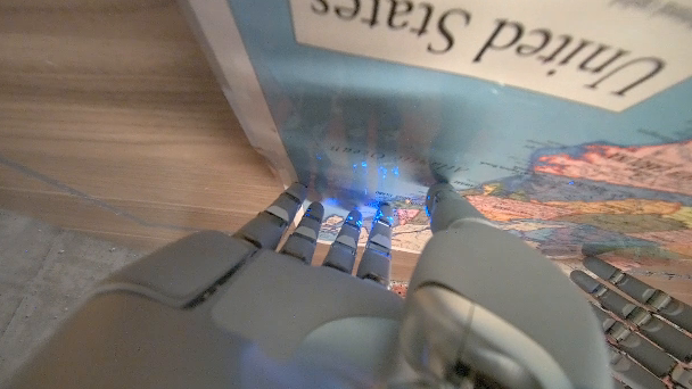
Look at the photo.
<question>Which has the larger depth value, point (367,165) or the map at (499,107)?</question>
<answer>point (367,165)</answer>
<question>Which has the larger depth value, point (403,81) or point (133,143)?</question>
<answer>point (133,143)</answer>
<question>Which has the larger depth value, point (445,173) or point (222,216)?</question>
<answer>point (222,216)</answer>
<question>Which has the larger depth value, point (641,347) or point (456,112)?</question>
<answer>point (641,347)</answer>
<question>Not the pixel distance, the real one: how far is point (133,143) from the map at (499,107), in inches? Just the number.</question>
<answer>8.4</answer>
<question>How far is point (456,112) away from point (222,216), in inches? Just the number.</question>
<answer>10.8</answer>
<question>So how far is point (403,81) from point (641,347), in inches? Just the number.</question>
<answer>12.1</answer>
